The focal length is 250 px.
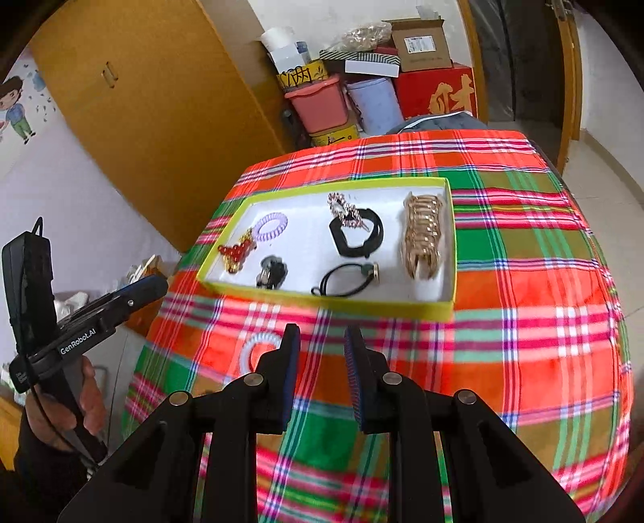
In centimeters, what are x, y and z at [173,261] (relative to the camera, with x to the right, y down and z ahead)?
(-80.1, -5.0, 118.6)

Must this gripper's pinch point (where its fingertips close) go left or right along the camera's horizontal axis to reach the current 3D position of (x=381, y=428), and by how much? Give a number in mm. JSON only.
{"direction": "right", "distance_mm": 18}

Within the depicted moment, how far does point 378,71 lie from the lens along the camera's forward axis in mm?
702

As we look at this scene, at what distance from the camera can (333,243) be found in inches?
10.70

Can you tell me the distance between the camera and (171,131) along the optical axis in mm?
654

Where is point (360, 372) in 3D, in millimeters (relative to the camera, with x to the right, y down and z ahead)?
(15, 38, 85)

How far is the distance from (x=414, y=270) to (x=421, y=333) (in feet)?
0.169

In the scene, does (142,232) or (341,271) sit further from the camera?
(142,232)

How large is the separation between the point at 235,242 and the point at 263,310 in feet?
0.415

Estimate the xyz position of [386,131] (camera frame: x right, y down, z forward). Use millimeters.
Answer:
(286, -600, 924)

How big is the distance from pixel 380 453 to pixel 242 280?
23.8 centimetres

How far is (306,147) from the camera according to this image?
91.3cm

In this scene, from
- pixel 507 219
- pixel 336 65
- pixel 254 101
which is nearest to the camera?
pixel 507 219

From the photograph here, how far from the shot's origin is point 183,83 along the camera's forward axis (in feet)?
1.690

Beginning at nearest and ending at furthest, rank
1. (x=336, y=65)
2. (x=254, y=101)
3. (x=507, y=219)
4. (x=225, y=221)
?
1. (x=507, y=219)
2. (x=225, y=221)
3. (x=254, y=101)
4. (x=336, y=65)

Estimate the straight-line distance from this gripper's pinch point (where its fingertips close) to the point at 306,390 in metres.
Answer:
0.088

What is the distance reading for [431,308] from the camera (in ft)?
0.541

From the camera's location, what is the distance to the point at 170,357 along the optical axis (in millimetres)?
264

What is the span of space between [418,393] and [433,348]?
118 mm

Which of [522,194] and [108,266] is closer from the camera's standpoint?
[522,194]

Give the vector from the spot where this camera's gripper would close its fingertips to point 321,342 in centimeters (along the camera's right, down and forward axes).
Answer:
(0.0, 2.7, 8.1)

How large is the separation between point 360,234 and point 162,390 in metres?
0.309

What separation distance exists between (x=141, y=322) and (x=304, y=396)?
0.733 metres

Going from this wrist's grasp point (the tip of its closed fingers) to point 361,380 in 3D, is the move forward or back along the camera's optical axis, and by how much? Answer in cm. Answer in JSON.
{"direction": "back", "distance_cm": 4.8}

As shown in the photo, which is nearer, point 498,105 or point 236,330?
point 236,330

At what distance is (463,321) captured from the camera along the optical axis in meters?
0.173

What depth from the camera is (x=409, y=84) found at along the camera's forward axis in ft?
2.556
